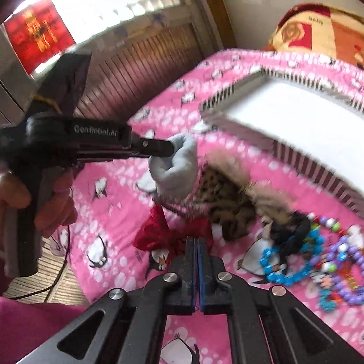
[request] Depth estimate for the tan bow seen at x=268, y=196, please.
[reply] Approximately 15.6 cm
[request] Where along the depth axis is the wooden wall panel seen at x=134, y=65, counting from the camera?
[reply] Approximately 47.1 cm
[request] The leopard-print scrunchie seen at x=226, y=199 is how far from the camera?
[reply] Approximately 17.9 cm
[request] Under 65 cm from the camera, point x=204, y=119?
[reply] Yep
[request] Is the red satin bow seen at x=159, y=232 at a shallower depth than point x=82, y=269?
[reply] Yep
[request] Which lies at the greater depth: point x=308, y=228 or point x=84, y=111?
[reply] Point x=84, y=111
[request] Distance between the tan bow seen at x=268, y=196 and the leopard-print scrunchie seen at x=226, y=199 please
[reply] Approximately 4.5 cm
[request] please estimate depth for point x=59, y=119
[reply] Approximately 8.3 cm
